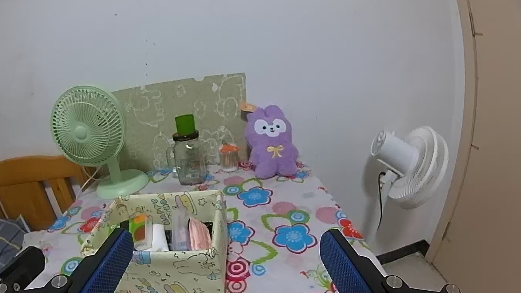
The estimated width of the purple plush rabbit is 12cm.
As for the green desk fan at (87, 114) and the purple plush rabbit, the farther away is the purple plush rabbit.
